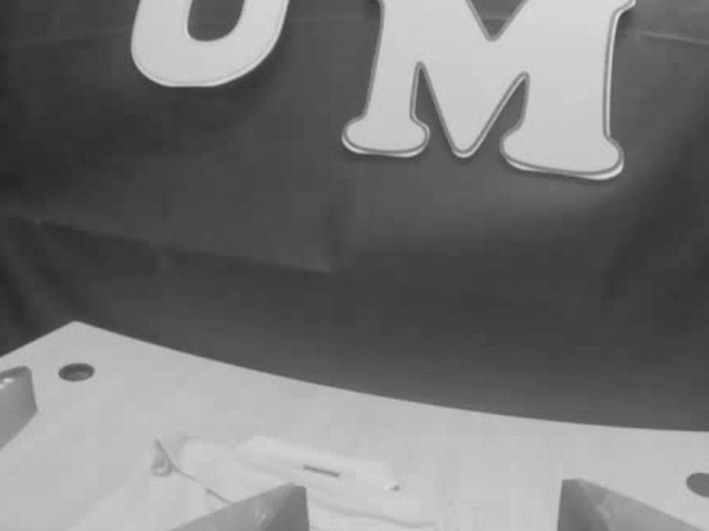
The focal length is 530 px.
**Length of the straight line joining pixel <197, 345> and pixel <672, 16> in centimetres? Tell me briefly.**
Around 85.9cm.

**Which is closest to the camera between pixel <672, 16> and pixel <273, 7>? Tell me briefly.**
It looks like pixel <672, 16> is nearer.

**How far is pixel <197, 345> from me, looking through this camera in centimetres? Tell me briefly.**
Roughly 76.4cm from the viewpoint.

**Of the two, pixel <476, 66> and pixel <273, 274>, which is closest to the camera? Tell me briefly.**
Looks like pixel <476, 66>.

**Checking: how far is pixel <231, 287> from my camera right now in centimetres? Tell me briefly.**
Somewhere near 72.7cm.

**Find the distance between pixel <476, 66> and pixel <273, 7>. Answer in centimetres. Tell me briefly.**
Straight line: 30.7cm.

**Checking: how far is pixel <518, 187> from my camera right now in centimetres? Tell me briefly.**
Its depth is about 59.4cm.

